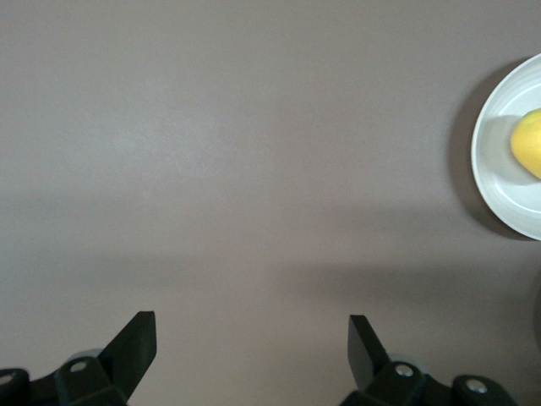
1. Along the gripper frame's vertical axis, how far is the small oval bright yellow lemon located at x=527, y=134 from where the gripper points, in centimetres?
Move the gripper 11.7 centimetres up.
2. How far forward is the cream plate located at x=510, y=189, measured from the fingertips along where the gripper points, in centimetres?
It's 19.1 centimetres.
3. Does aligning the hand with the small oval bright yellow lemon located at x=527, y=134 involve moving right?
Yes.
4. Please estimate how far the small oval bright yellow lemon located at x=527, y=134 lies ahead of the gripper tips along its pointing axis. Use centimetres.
15.5 centimetres forward.
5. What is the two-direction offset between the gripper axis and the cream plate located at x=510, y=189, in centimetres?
The gripper should go 26.4 centimetres to the right and 6.4 centimetres up.
